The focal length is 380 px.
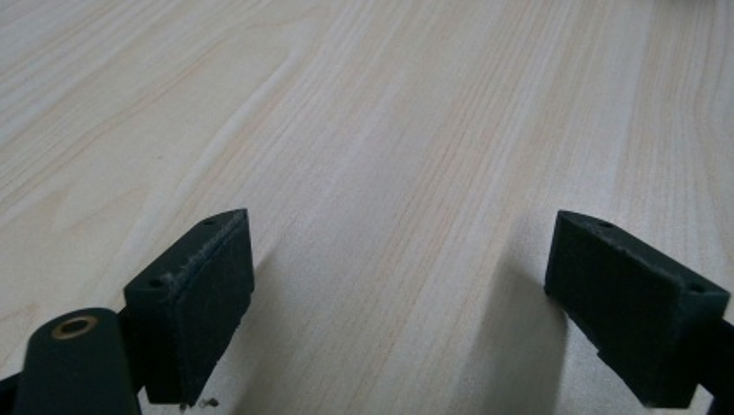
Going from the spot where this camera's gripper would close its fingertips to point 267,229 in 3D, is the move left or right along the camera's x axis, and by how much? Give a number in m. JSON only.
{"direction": "left", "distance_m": 0.039}

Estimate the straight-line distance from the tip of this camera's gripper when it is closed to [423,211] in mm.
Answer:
10

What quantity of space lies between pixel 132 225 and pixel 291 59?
82mm

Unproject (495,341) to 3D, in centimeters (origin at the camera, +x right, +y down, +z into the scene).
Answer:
(3.3, 3.5, 9.7)

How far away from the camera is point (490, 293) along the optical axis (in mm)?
103

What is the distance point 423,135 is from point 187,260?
8.7cm

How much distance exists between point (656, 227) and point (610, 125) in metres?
0.040

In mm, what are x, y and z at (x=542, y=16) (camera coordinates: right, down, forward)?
(75, -82, 160)

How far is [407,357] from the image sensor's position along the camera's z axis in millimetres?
95

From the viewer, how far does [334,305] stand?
10.1 cm

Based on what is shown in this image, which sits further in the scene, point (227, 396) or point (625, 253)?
point (227, 396)

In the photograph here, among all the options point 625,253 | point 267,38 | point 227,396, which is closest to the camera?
point 625,253

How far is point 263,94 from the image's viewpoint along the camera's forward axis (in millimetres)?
136

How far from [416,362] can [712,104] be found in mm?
143

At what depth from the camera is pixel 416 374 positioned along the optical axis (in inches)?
3.65

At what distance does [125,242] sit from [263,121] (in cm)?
5.7

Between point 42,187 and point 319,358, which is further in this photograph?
point 42,187

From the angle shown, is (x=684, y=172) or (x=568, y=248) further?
(x=684, y=172)

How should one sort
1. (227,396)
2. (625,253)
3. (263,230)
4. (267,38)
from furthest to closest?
(267,38), (263,230), (227,396), (625,253)

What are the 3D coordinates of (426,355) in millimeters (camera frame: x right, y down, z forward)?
(15, 37, 95)

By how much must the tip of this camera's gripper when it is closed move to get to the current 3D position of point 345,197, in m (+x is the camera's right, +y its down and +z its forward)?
(-0.016, -0.010, 0.003)

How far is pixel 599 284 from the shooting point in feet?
0.246

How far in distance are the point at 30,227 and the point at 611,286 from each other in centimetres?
15.2

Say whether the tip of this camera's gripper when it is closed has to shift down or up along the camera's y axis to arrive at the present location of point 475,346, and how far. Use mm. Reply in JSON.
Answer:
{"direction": "down", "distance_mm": 28}

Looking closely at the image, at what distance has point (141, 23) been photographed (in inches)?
6.08

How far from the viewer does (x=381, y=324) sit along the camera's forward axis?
0.323ft

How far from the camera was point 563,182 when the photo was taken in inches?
4.72
